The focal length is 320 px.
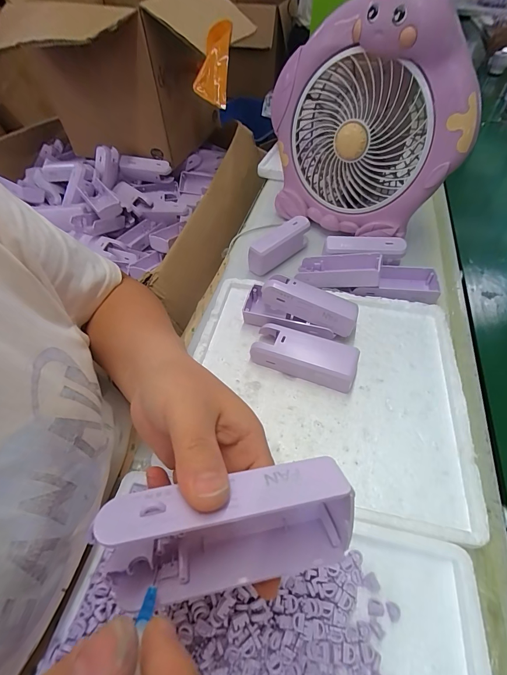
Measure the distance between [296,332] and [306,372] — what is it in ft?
0.15

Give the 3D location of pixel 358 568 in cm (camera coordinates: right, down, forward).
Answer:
(7.7, 16.9, 23.8)

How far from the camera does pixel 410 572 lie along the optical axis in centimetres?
23.8

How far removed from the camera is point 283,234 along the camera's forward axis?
45.3cm

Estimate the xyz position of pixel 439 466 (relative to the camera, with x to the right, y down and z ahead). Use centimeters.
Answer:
(16.2, 11.3, 28.4)

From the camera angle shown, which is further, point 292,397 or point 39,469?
point 292,397

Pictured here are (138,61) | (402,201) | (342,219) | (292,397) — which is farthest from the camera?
(138,61)

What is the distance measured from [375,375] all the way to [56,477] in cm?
29.3

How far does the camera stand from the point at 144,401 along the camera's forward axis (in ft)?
0.61

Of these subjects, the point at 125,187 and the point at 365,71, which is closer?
the point at 365,71

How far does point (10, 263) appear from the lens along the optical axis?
0.697 ft

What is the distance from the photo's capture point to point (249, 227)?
536 mm

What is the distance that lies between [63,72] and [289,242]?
1.746ft

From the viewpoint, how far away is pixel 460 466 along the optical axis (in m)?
0.28

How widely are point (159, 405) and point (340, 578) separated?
0.617 ft

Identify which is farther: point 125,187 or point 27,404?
point 125,187

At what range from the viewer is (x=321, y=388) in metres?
0.33

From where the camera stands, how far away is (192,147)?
754 millimetres

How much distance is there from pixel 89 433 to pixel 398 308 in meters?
0.35

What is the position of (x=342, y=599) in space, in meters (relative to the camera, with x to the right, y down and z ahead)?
(0.062, 0.182, 0.226)

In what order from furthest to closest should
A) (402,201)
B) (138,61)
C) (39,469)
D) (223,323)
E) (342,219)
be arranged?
(138,61) → (342,219) → (402,201) → (223,323) → (39,469)

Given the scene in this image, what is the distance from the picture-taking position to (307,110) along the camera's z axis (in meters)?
0.45

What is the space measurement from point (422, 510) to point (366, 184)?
0.40m
